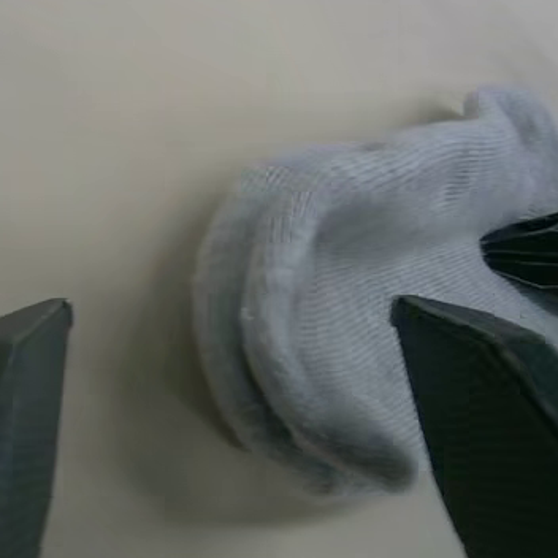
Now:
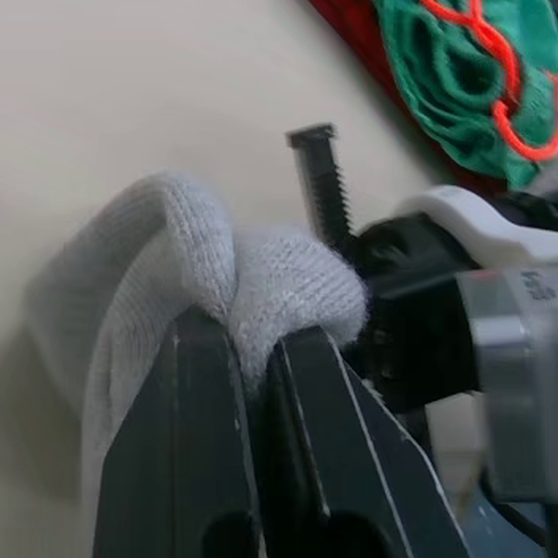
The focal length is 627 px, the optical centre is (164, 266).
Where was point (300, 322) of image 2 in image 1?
moved
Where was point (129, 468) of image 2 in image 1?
on the gripper
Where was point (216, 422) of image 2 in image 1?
on the gripper
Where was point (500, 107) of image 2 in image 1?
out of view
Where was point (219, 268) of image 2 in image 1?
moved
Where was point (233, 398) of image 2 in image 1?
on the gripper
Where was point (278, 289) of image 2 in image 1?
moved
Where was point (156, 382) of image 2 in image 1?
on the gripper
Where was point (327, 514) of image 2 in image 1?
on the gripper
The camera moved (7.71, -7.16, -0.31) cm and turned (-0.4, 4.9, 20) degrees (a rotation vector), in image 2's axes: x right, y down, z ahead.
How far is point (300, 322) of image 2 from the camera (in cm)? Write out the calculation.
In image 1: it moved, so can't triangulate
Depth: about 8.3 cm
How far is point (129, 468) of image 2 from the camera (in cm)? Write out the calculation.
In image 1: it moves with the camera, so can't triangulate
Depth: about 6.2 cm
